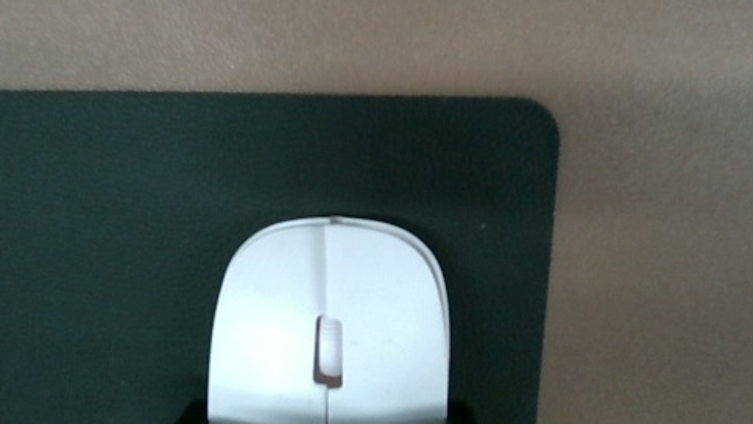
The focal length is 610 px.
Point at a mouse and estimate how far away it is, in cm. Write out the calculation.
Location: (328, 395)
Edges: (208, 403), (446, 403)
Apparent size = 446 − 208 = 238 px
Actual size ≈ 5.5 cm
Depth = focal length × actual size / apparent size = 610 × 5.5 / 238 = 14.1 cm
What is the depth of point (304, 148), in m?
0.154
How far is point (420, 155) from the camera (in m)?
0.154
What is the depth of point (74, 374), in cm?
16.6
